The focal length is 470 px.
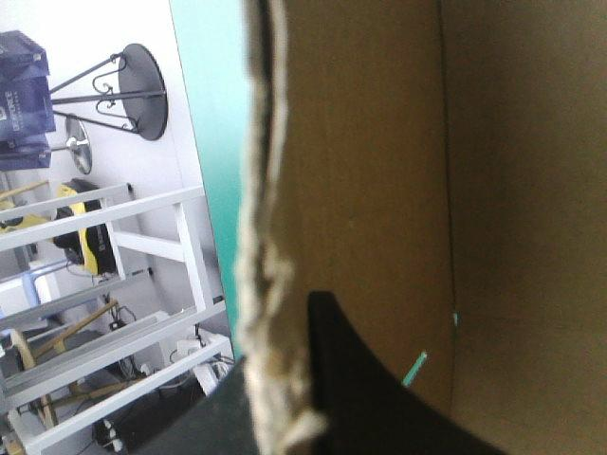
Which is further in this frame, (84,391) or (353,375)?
(84,391)

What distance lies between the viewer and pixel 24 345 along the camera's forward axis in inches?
126.14

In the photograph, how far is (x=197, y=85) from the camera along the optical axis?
54.4cm

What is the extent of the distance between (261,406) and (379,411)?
1.7 cm

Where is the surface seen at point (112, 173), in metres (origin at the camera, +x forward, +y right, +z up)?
(3.207, -1.274, 0.208)

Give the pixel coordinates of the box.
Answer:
(398, 171)

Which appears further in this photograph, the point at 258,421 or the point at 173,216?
the point at 173,216

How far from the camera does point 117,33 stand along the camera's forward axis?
2553mm

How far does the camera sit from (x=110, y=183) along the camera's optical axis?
3279 millimetres

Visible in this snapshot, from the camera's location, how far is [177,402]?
2424mm

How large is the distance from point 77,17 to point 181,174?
1244 mm

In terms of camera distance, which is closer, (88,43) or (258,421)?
(258,421)

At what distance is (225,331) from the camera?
2584mm

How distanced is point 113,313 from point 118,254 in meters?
0.761

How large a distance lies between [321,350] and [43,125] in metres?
2.432

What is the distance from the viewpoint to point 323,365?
0.274 feet

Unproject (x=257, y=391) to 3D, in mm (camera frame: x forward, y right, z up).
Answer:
(75, -7, -30)

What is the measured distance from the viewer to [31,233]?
1718mm
